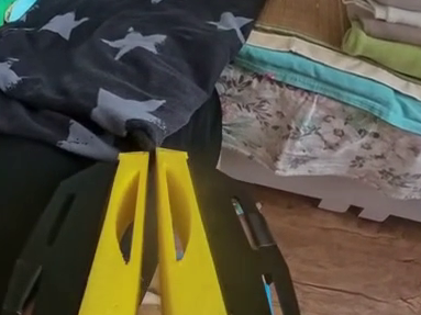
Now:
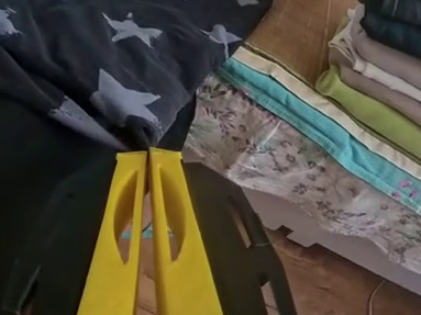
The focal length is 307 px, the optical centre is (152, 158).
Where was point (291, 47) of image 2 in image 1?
[306, 16]
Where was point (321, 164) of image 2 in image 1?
[372, 129]
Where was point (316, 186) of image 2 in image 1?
[373, 154]
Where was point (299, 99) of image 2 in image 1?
[329, 67]
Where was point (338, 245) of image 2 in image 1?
[412, 211]
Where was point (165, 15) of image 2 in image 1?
[168, 20]
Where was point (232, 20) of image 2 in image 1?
[238, 4]
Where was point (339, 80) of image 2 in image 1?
[365, 35]
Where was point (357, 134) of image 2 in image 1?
[401, 87]
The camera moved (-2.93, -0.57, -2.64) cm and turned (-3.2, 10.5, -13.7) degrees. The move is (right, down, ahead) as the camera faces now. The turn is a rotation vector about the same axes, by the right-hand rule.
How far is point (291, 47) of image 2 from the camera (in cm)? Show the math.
Match in image 1: (306, 16)
Lens distortion: too large to triangulate
Estimated depth ≈ 56.7 cm
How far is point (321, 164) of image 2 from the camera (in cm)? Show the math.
Match in image 1: (372, 129)
Lens distortion: too large to triangulate
Estimated depth ≈ 56.8 cm
